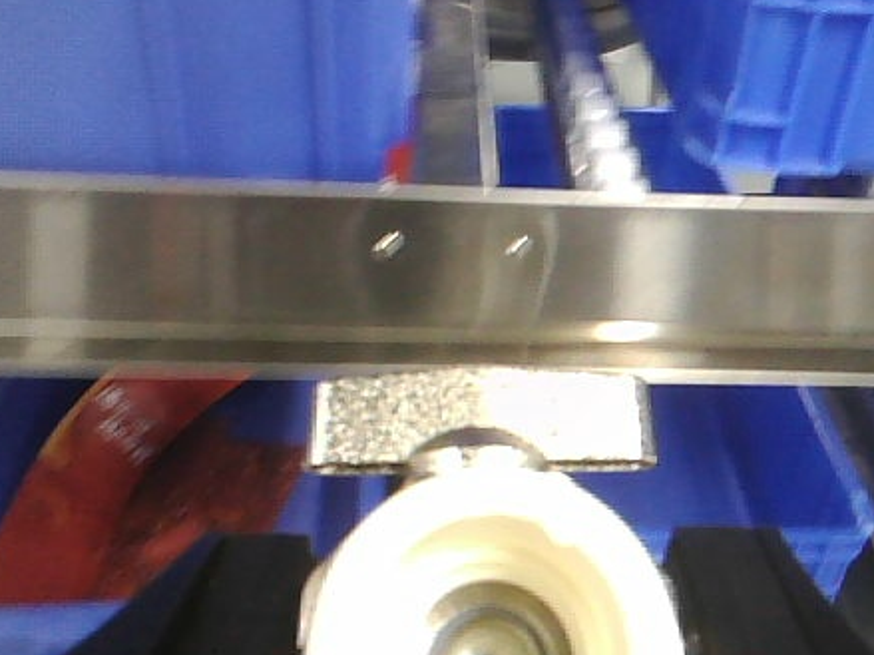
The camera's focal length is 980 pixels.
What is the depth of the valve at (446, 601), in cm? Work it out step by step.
Actual span ≈ 3.6 cm
Edges: (305, 601), (671, 601)
Apparent span = 671 − 305 = 366 px
Depth = focal length × actual span / apparent span = 980 × 3.6 / 366 = 9.6 cm
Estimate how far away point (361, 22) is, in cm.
37.1
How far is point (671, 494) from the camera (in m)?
0.963
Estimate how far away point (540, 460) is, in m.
0.106
